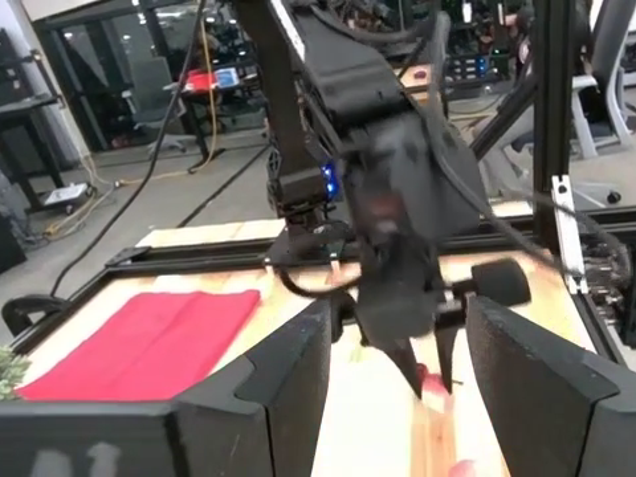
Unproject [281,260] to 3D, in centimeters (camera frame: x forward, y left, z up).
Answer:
(68.2, 5.5, -3.4)

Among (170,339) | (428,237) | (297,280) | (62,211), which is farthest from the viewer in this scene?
(62,211)

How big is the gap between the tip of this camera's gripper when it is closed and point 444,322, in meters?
0.228

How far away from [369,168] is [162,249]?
2.119 feet

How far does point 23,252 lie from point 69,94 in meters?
2.406

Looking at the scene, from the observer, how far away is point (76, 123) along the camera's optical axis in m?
4.986

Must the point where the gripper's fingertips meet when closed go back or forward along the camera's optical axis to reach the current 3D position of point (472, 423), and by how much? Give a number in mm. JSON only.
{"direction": "forward", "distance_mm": 261}

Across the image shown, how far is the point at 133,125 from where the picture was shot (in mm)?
5316

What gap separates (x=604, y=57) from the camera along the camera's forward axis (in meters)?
1.826

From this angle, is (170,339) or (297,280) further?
(297,280)

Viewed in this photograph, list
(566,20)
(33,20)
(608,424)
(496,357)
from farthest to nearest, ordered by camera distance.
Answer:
1. (33,20)
2. (566,20)
3. (496,357)
4. (608,424)

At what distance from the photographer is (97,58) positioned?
193.49 inches

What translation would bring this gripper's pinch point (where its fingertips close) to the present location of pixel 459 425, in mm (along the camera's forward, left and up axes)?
(262, -106, -147)

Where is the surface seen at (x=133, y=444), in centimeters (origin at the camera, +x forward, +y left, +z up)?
(3.8, 1.6, -1.8)

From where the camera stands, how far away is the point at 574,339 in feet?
1.391

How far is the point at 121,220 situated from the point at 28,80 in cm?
179.9

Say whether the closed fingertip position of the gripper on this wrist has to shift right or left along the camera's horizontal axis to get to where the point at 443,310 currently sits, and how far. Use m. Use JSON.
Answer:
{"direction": "right", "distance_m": 0.073}

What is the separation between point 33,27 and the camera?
15.298ft

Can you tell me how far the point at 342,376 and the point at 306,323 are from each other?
0.390m

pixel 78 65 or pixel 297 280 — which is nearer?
pixel 297 280

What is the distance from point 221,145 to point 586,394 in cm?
513.6

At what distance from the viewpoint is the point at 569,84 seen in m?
0.482

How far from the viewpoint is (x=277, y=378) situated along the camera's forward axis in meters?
0.066

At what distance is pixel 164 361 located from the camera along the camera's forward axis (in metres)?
0.540

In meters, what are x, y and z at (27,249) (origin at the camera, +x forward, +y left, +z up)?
(3.576, 2.284, -0.090)

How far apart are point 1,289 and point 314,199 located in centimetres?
320.9

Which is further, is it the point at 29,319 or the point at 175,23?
the point at 175,23
